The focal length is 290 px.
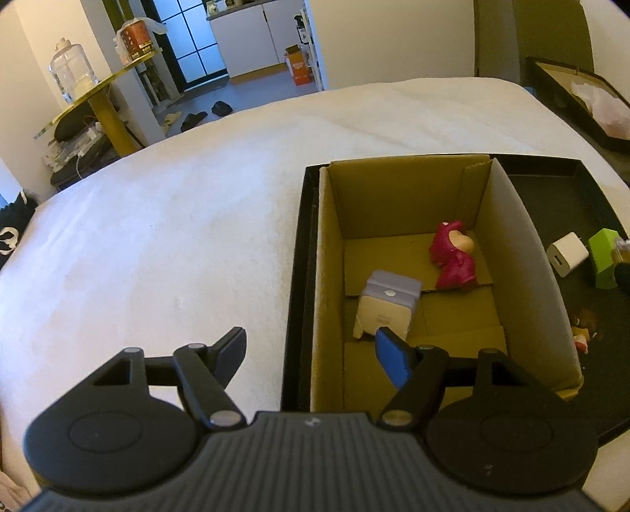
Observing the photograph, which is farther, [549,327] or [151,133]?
[151,133]

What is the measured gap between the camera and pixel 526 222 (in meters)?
0.166

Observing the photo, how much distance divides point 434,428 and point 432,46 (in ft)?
5.751

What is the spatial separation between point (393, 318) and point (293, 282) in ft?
0.330

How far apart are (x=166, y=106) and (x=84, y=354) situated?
116.90 inches

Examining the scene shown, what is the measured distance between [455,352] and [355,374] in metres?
0.082

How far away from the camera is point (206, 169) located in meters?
0.480

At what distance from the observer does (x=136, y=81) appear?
129.2 centimetres

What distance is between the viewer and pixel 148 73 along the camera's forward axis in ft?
7.065

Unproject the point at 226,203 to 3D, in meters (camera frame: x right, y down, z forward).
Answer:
(-0.120, -0.085, 0.399)

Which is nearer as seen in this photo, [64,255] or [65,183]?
[64,255]

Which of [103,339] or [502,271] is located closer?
[502,271]

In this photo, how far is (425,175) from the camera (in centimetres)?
22.6

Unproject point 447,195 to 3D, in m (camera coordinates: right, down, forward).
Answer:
(0.122, -0.061, 0.238)

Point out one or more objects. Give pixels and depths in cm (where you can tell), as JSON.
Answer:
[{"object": "lilac-and-white gadget", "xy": [388, 307], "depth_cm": 19.9}, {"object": "white bed", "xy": [158, 244], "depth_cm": 38.2}, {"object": "glass jar", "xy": [75, 79]}]

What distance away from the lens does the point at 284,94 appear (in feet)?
5.944

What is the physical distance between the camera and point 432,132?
0.414 metres

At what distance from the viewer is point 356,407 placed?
200 mm
